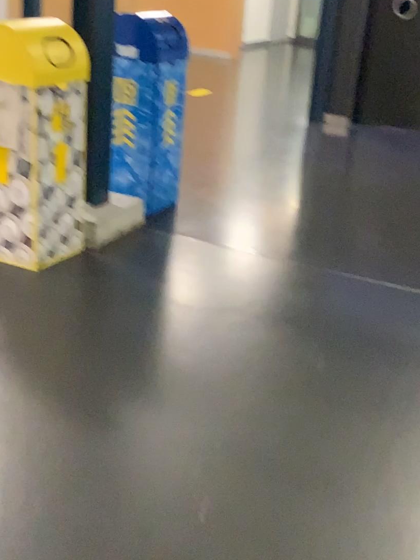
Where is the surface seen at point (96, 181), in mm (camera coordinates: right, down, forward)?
(-565, -495, 4189)

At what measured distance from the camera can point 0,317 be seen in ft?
11.0

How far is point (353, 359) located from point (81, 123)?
5.64 ft

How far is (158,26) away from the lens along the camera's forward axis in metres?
4.46

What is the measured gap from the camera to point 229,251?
4233mm

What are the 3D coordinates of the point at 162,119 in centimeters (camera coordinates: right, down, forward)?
(-26, -89, 457)

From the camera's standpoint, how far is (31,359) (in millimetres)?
3035

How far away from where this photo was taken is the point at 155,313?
348 cm

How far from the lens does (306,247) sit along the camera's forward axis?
4368 millimetres

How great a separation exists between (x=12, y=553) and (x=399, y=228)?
3.30 m

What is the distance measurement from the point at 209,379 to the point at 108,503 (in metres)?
0.79

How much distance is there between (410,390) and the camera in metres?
3.03

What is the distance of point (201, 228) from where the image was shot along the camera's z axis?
4.53 meters

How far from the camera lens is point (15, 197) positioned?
12.3ft

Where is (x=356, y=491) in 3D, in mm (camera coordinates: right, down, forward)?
(435, 627, 2422)

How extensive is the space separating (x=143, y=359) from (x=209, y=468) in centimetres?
71
